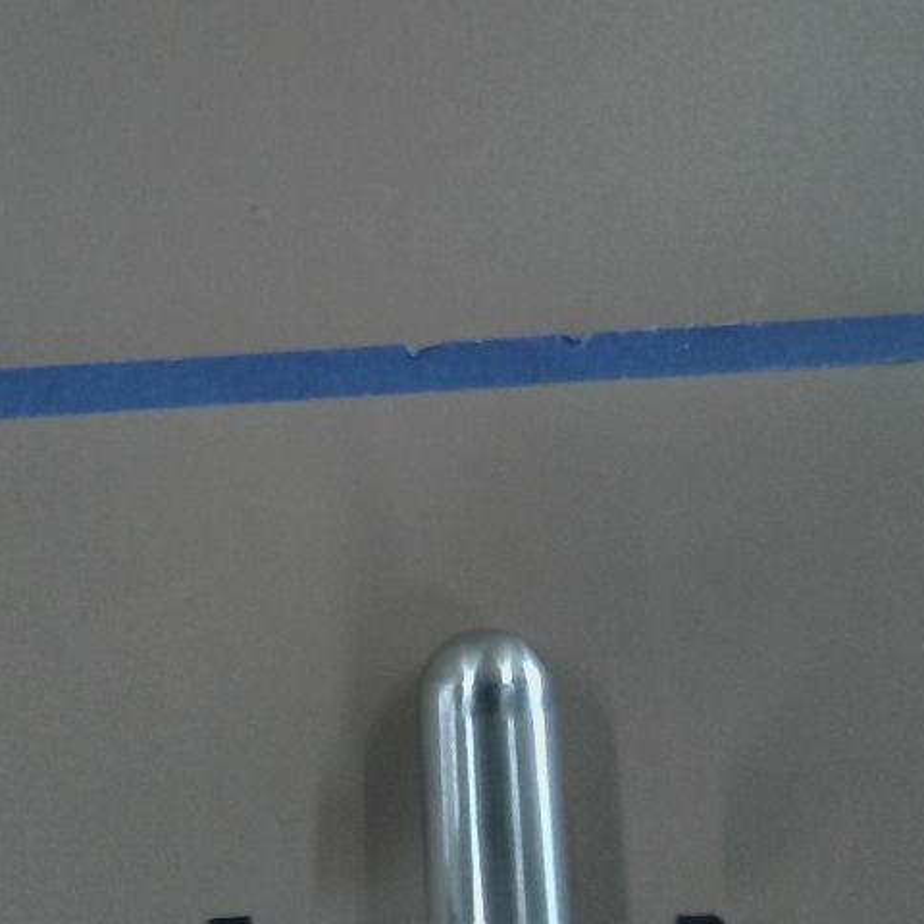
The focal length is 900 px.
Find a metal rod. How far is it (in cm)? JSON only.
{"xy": [495, 828], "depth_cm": 15.6}
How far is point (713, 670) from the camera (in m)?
0.172
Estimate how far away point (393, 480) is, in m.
0.173
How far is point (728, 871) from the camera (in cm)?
16.8
